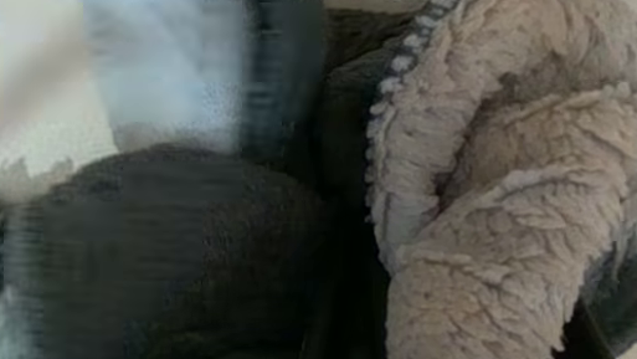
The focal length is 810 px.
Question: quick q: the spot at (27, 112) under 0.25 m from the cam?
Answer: yes

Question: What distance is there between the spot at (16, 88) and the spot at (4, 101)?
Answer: ~0.003 m

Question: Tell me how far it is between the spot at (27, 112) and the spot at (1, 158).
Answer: ~0.010 m

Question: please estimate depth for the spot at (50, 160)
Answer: ~0.155 m

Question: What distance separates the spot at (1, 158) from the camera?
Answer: ~0.154 m

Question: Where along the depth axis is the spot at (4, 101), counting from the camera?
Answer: ~0.154 m

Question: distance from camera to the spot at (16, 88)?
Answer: ~0.154 m

